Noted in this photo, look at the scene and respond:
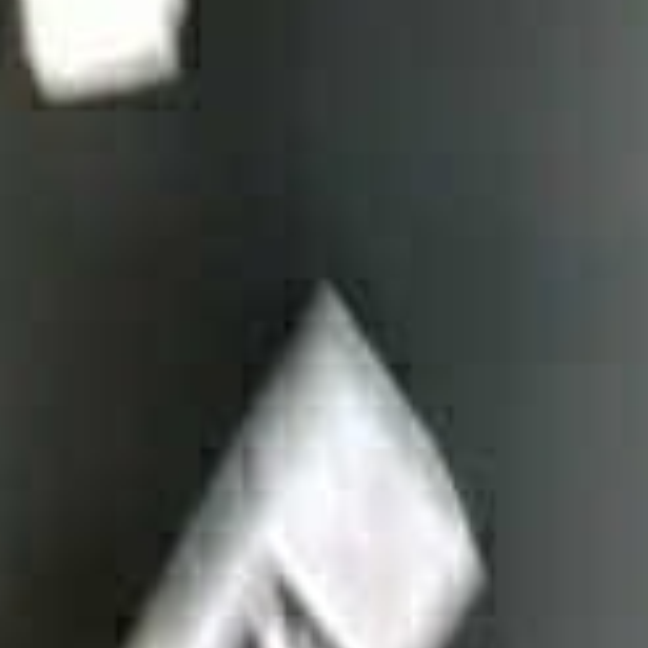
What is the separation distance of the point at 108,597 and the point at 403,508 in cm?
6.0

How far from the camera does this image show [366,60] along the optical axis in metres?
0.153

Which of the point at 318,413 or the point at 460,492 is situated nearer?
the point at 318,413

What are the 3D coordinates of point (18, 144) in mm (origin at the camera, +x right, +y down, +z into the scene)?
(-54, -18, 153)

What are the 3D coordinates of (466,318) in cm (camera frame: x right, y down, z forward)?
(2.8, -0.1, 16.0)

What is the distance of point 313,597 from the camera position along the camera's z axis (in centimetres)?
14.4

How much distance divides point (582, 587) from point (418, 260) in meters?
0.053

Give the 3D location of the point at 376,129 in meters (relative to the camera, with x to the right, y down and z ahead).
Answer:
(0.010, -0.020, 0.155)

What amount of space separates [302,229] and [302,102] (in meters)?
0.013

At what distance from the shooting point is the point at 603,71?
0.155 meters

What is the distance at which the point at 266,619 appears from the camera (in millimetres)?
144

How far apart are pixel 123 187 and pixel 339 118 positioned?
40 mm

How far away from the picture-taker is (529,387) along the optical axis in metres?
0.163

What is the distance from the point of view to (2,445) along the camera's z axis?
0.159 m

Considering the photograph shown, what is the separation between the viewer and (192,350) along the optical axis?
159 millimetres

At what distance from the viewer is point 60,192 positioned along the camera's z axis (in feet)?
0.505

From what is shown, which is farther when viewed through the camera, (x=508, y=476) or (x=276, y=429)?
(x=508, y=476)

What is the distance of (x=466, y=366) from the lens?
162 millimetres

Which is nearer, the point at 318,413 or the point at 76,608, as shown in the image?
the point at 318,413

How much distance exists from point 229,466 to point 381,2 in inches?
2.20
